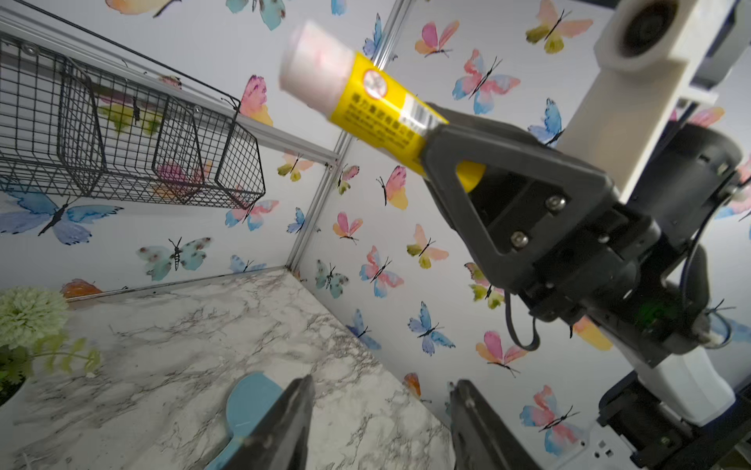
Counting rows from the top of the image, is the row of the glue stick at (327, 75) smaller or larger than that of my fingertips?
The row number is smaller for the glue stick at (327, 75).
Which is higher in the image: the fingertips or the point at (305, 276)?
The point at (305, 276) is higher in the image.
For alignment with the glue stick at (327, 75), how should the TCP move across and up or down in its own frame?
The gripper should go 15 mm to the left and 93 mm up.
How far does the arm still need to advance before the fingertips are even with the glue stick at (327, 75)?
25 mm forward.
